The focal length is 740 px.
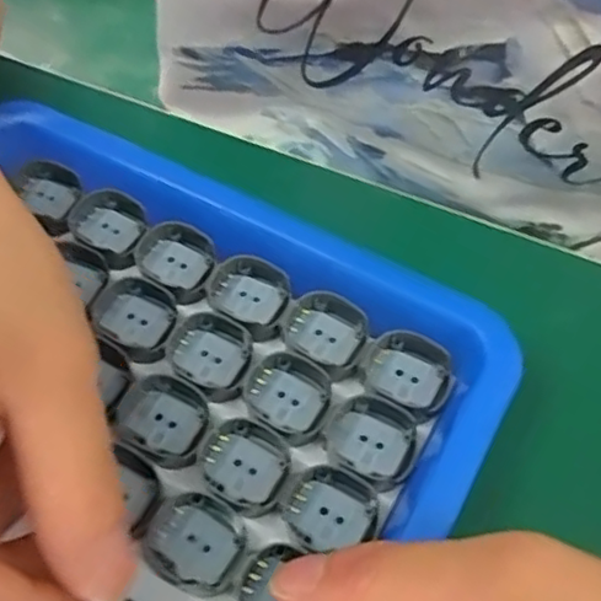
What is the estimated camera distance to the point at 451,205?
29.8 centimetres

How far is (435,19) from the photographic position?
245 mm

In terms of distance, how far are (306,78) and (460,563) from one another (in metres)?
0.199

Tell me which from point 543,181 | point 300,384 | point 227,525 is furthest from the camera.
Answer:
point 543,181

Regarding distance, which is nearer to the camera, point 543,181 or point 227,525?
point 227,525

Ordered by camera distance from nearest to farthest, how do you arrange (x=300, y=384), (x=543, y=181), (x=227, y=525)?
(x=227, y=525) < (x=300, y=384) < (x=543, y=181)

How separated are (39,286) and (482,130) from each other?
171 millimetres

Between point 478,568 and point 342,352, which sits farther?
point 342,352

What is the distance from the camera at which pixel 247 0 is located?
26.4 cm

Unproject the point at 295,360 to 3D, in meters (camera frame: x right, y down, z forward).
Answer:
(-0.002, 0.020, 0.241)

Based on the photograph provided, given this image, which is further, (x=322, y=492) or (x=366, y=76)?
(x=366, y=76)

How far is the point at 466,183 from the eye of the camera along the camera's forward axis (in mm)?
286

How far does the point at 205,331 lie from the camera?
247 mm

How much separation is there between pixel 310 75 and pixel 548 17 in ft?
0.313

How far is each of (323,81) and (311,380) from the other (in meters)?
0.124

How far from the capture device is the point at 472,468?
0.687 feet

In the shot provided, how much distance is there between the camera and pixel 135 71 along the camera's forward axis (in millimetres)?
1425

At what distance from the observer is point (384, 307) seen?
244mm

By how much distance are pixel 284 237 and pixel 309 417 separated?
0.064 metres

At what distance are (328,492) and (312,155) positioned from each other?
0.154m

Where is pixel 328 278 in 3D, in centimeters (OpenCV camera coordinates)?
(0.9, -0.8, 25.0)

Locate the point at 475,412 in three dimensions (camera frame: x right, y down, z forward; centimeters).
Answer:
(5.1, 3.3, 21.7)

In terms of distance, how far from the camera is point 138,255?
262 millimetres
